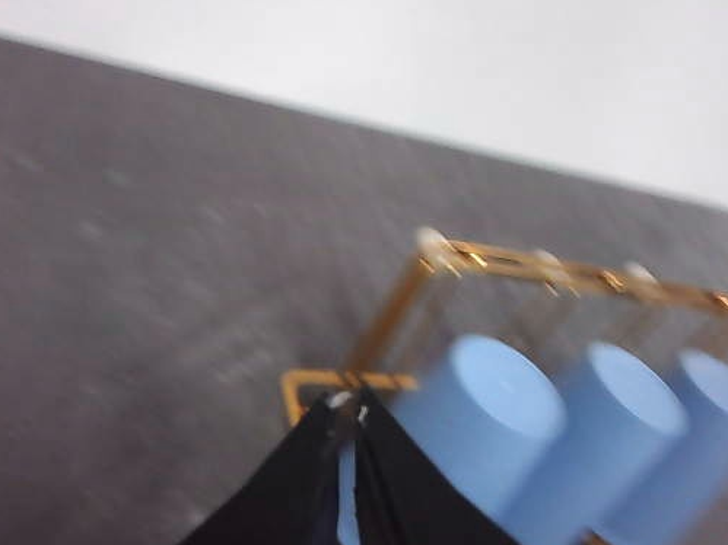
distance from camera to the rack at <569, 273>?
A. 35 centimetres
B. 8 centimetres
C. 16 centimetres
A
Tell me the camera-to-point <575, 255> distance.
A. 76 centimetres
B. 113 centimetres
A
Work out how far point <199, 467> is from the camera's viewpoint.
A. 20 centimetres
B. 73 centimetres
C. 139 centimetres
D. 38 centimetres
D
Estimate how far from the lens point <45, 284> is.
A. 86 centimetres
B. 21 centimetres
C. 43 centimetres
C
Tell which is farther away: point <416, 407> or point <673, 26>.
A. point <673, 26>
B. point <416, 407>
A
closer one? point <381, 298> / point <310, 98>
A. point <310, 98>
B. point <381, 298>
B
